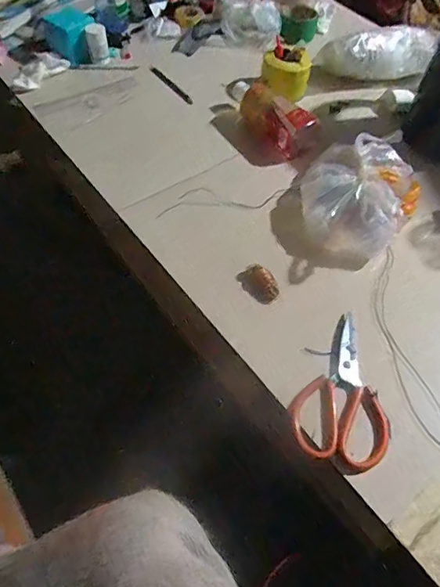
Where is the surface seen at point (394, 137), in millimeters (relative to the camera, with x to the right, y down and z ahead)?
(265, -238, 708)

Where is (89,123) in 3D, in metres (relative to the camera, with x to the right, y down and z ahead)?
(-0.235, -0.307, 0.838)

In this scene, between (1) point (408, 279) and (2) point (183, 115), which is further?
(2) point (183, 115)

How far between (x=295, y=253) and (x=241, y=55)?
52.9 centimetres

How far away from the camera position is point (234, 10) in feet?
3.27

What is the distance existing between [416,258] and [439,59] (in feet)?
1.04

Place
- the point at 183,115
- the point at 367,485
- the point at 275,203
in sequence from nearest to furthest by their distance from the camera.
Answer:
the point at 367,485, the point at 275,203, the point at 183,115

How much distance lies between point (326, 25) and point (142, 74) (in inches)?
17.47

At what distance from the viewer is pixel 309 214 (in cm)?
66.8

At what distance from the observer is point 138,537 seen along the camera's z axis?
0.515ft

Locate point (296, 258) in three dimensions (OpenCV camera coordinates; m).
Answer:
(0.110, -0.050, 0.667)

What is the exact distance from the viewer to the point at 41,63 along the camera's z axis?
869 mm

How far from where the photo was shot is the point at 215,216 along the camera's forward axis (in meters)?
0.70

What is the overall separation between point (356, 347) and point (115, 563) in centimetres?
47.5

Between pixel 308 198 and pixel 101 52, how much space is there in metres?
0.54

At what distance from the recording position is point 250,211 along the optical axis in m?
0.71

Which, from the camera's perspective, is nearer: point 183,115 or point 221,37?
point 183,115

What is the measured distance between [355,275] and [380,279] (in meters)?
0.04

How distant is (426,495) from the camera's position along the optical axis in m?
0.49

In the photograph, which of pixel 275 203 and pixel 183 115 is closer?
pixel 275 203

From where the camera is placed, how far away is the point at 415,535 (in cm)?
46.6

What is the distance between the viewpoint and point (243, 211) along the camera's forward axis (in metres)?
0.71

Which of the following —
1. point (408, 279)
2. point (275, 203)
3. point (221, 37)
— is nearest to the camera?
point (408, 279)
